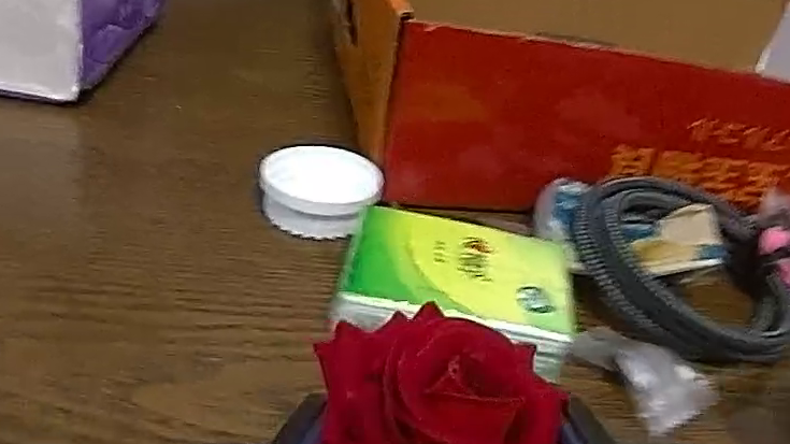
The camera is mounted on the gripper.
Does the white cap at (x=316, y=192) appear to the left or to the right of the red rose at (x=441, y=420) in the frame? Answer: left
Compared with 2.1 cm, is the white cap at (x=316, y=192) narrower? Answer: nope
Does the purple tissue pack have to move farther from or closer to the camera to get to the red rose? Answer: closer
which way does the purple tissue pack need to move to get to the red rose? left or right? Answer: right
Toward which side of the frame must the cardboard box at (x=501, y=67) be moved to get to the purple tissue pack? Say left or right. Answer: left
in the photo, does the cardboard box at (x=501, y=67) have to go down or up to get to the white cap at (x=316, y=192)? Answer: down
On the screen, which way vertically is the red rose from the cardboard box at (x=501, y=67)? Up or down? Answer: down
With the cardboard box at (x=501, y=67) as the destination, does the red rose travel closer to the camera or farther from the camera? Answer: farther
